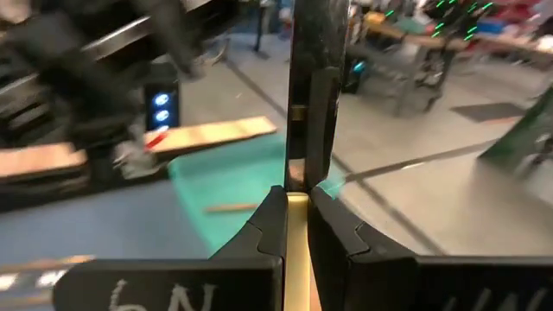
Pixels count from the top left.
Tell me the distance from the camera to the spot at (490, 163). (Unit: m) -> 2.48
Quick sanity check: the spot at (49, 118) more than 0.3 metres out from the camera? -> nope
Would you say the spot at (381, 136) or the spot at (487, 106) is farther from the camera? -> spot at (487, 106)
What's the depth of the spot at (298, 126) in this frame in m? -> 0.09
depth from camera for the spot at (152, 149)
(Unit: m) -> 0.55
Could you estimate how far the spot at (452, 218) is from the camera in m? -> 1.84
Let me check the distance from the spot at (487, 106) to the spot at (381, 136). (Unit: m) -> 2.18
